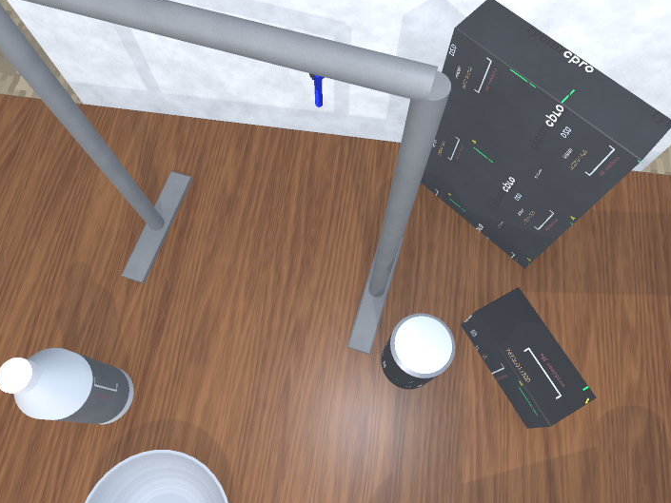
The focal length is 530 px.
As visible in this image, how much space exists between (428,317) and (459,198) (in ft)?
0.68

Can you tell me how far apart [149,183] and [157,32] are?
460 millimetres

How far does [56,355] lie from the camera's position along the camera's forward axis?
0.50m

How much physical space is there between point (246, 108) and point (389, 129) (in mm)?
283

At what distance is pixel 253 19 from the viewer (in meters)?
0.79

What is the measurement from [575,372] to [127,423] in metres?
0.51

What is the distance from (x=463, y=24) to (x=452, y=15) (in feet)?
0.96

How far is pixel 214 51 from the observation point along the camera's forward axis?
87.5 centimetres

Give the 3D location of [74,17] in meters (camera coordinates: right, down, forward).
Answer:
(-0.424, -0.381, 0.844)

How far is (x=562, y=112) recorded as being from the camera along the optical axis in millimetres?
452

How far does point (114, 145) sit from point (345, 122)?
0.44 meters

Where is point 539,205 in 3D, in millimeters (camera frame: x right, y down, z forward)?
(220, -50, 571)

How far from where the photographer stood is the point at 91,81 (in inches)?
39.56

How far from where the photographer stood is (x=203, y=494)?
0.59 metres

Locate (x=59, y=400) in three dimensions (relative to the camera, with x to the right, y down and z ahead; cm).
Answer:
(-25.7, 13.9, 49.0)

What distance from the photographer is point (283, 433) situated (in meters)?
0.62

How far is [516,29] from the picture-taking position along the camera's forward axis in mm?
473

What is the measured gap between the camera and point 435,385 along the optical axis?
64.0cm
